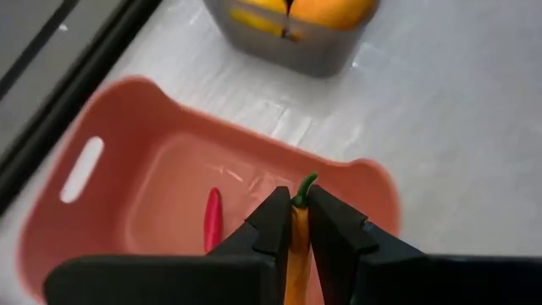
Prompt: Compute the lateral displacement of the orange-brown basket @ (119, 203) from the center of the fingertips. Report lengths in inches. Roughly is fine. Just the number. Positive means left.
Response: 5

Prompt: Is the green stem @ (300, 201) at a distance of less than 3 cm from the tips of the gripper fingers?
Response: yes

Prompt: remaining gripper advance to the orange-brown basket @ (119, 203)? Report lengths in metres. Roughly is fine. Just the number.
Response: 0.10

